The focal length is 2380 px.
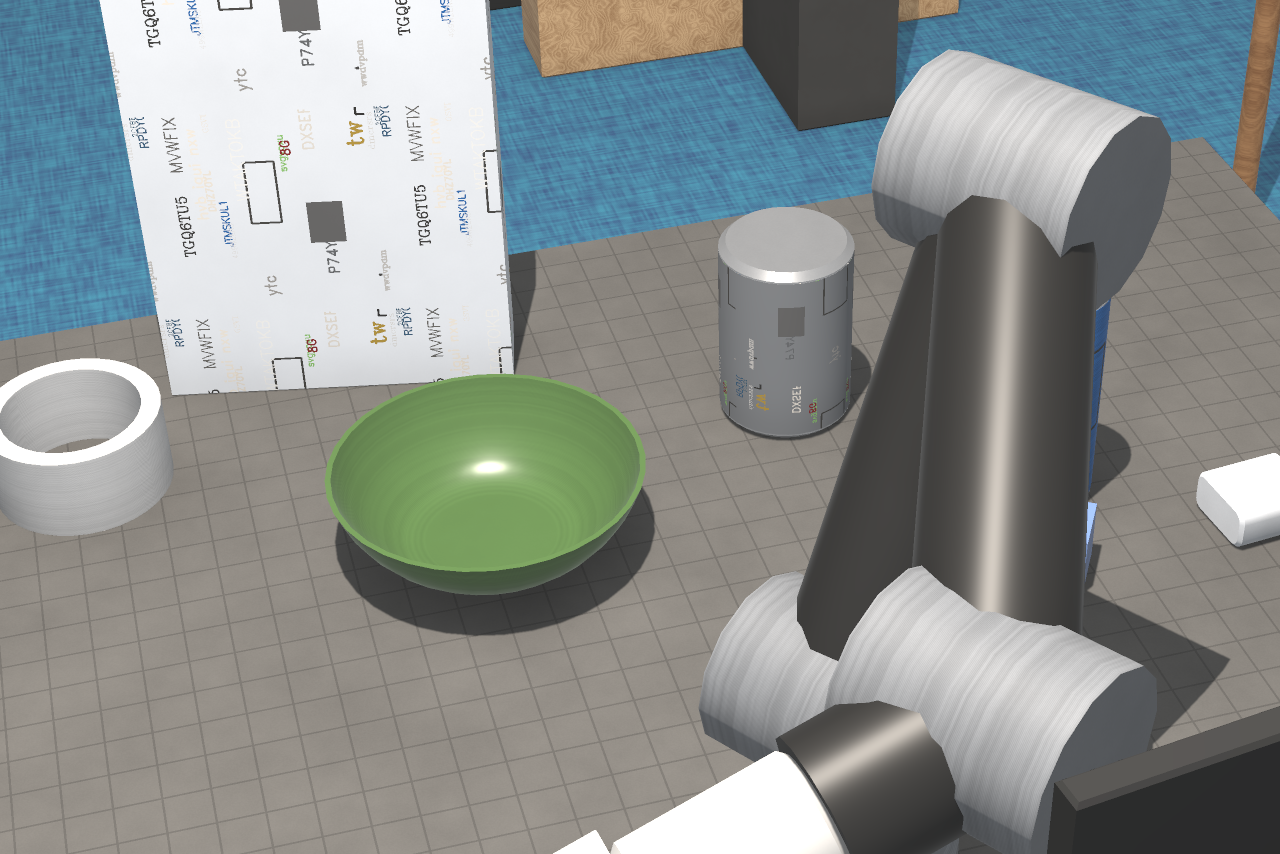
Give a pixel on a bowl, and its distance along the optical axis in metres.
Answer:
[486,481], 1.295 metres

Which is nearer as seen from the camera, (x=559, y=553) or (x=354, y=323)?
(x=559, y=553)

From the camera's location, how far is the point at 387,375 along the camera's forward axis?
1.374 meters

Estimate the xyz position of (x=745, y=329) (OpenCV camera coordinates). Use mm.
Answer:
(57, -53, 1288)

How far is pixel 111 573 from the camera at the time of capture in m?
1.250

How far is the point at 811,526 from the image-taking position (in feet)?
4.147

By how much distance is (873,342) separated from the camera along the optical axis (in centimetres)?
139.8

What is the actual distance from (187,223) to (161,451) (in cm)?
12.7

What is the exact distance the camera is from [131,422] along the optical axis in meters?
1.329

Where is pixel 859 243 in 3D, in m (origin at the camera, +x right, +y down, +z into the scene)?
(0.137, -0.115, 1.484)

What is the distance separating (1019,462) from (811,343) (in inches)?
17.03

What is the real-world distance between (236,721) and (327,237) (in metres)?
0.295

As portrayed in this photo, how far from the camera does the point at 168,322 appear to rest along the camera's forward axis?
1345 mm

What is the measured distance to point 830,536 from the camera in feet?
3.197

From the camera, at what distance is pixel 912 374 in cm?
94.6

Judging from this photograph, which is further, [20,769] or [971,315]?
[20,769]

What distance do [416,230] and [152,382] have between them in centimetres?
16.7

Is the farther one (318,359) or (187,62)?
(318,359)
